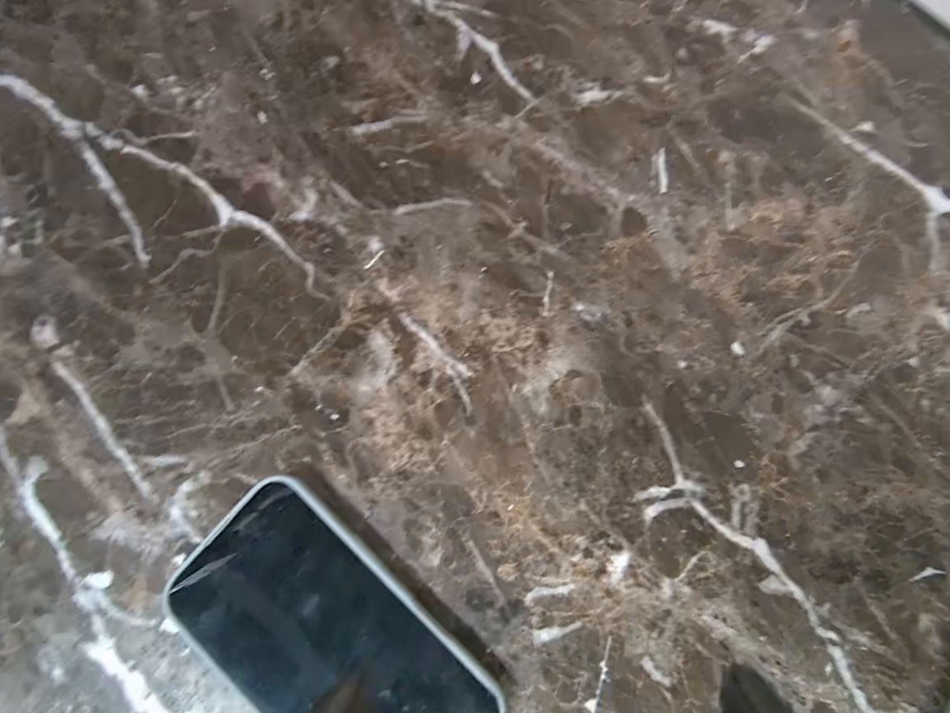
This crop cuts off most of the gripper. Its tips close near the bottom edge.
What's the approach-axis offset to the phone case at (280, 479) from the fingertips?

Approx. 148 mm.

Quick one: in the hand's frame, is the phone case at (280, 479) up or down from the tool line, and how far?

Move 63 mm down.

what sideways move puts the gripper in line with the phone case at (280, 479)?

Probably 120 mm to the left.

